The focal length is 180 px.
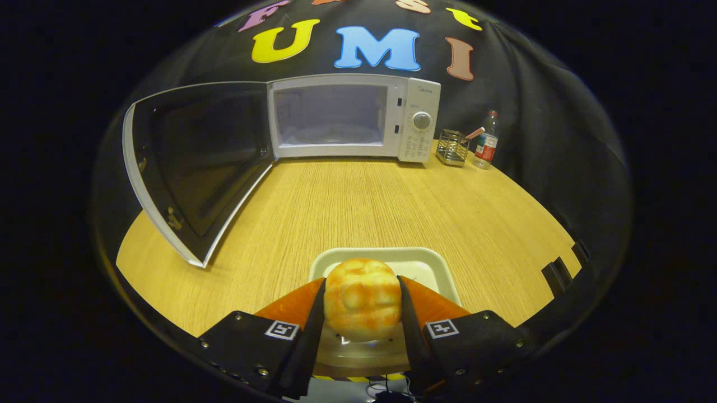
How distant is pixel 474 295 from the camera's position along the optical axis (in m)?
0.16

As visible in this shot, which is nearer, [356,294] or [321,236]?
[356,294]

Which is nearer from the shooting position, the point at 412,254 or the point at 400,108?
the point at 412,254

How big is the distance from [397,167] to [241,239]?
0.36 metres

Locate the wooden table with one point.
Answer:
(358, 212)

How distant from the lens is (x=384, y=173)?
390 millimetres

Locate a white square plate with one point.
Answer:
(428, 264)

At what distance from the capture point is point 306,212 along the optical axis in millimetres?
277

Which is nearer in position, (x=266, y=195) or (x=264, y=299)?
(x=264, y=299)

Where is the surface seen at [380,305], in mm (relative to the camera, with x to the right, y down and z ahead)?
(11, 72, 102)

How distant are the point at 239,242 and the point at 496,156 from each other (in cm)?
98.3

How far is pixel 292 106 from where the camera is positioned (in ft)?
1.05

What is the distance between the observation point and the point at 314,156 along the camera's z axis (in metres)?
0.45

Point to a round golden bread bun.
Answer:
(362, 299)

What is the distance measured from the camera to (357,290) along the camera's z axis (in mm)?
106

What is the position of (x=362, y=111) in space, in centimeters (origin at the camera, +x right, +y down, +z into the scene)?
(-0.2, -24.7, 35.2)

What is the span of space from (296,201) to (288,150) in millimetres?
183

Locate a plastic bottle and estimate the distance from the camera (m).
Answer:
(487, 141), 0.411 m

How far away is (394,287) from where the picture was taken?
4.53 inches

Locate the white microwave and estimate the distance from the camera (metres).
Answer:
(353,117), 0.363 metres

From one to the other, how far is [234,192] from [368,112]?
1.073 ft

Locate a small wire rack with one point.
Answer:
[452,148]

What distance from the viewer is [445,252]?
217mm
